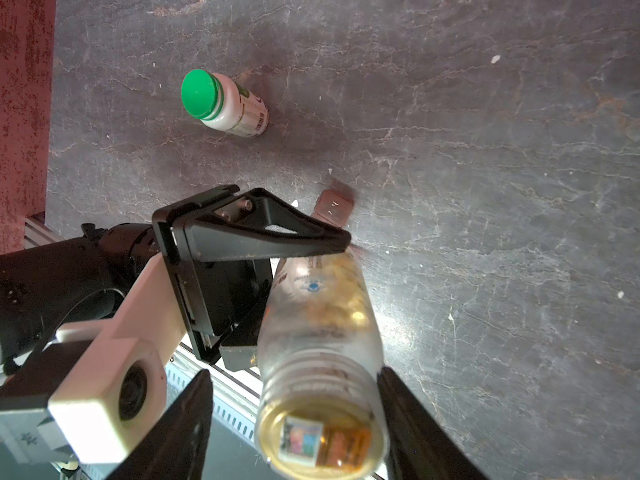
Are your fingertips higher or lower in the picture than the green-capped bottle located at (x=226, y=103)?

Lower.

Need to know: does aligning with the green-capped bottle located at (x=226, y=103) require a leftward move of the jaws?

Yes.

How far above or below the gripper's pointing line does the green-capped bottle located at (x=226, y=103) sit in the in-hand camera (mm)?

74 up

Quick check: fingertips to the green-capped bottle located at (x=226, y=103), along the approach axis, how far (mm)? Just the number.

230

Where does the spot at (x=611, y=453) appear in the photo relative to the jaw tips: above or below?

Below.

